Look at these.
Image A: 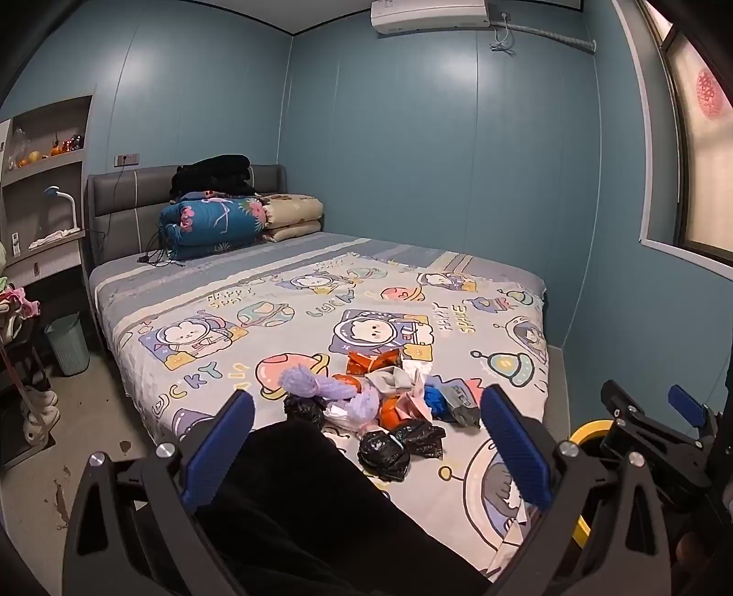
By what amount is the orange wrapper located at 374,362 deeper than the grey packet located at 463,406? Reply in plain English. The camera's distance to the orange wrapper located at 374,362 is greater than its distance to the grey packet located at 463,406 by 13.9 centimeters.
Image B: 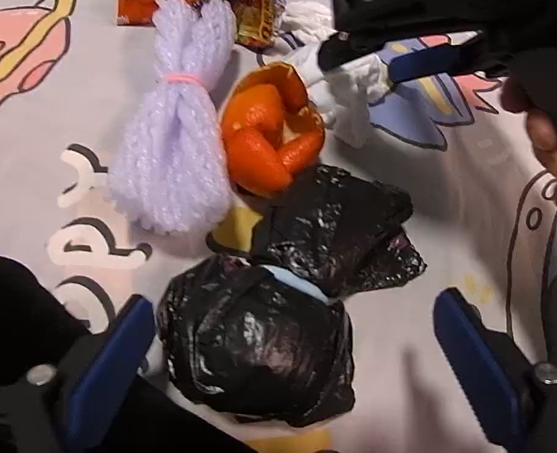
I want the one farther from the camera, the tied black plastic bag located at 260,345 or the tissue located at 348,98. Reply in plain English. Of the tied black plastic bag located at 260,345 and the tissue located at 348,98, the camera is farther from the tissue.
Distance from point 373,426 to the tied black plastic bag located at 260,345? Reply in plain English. Straight-line distance, the tied black plastic bag located at 260,345 to point 373,426: 7.3 centimeters.
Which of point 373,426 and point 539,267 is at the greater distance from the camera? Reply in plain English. Between point 539,267 and point 373,426, the one that lies farther from the camera is point 539,267.
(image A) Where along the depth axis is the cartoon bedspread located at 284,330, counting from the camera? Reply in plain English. The cartoon bedspread located at 284,330 lies at roughly 72.6 centimeters from the camera.
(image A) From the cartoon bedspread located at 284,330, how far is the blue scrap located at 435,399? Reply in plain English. Between the cartoon bedspread located at 284,330 and the blue scrap located at 435,399, the distance is 44.1 centimeters.
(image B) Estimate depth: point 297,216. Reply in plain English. From the lens, point 297,216 is about 14.2 centimeters away.
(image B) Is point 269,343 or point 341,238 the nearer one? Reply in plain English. Weighing point 269,343 against point 341,238 for camera distance, the nearer is point 269,343.
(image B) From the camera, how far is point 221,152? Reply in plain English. Point 221,152 appears at a camera distance of 15.2 centimeters.
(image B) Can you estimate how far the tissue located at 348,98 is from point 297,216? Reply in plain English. Point 297,216 and the tissue located at 348,98 are 10.4 centimeters apart.
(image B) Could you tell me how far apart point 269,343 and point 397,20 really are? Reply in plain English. As the crow flies, point 269,343 to point 397,20 is 13.0 centimeters.
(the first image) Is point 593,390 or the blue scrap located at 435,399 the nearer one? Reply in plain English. Out of point 593,390 and the blue scrap located at 435,399, closest to the camera is the blue scrap located at 435,399.
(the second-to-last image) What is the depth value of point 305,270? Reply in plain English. Point 305,270 is at a depth of 124.3 centimeters.
